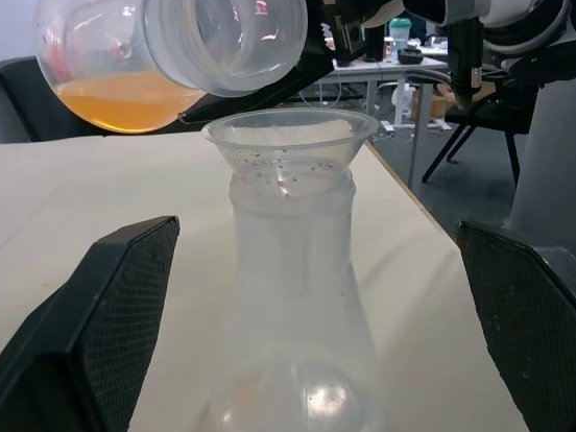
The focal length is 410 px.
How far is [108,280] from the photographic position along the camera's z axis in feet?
0.212

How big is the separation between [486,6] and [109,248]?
14.2 cm

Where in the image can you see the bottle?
(292, 308)

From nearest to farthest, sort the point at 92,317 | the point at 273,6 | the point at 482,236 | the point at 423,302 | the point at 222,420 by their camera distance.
the point at 92,317 < the point at 482,236 < the point at 273,6 < the point at 222,420 < the point at 423,302

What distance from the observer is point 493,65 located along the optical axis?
331 millimetres

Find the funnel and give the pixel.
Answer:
(289,135)

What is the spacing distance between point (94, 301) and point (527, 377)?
0.248 feet

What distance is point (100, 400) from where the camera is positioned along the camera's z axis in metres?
0.063

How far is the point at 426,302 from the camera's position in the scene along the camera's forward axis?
0.318 metres

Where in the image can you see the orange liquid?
(125,100)

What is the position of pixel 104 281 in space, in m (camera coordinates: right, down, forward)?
(-0.029, 0.010, 0.064)

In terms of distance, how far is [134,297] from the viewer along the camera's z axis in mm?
72

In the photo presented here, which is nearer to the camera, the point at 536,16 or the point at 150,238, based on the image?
the point at 150,238

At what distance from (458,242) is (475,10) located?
3.53 inches

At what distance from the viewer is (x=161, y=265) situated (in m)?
0.087

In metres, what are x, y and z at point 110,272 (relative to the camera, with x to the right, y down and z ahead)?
(-0.029, 0.009, 0.066)

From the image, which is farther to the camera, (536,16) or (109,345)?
(536,16)

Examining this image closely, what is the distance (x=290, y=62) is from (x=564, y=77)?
0.869ft

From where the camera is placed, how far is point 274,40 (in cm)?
15.3

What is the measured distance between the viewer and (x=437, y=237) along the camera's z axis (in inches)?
15.97
